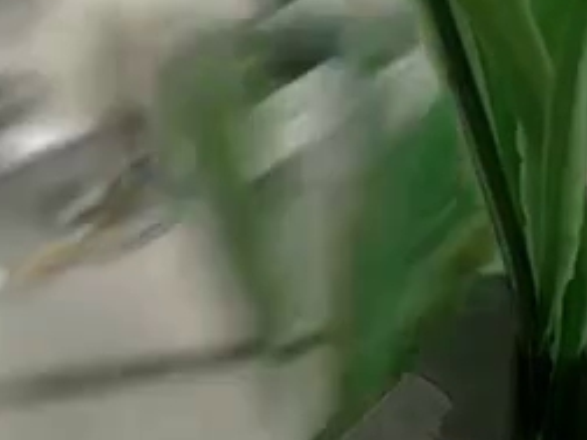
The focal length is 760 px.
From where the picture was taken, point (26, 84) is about 12 ft away.
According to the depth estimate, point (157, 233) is 9 ft from the camera.
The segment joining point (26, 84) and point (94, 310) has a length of 6 ft.
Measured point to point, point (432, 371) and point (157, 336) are 7 ft apart.
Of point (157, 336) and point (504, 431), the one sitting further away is point (157, 336).
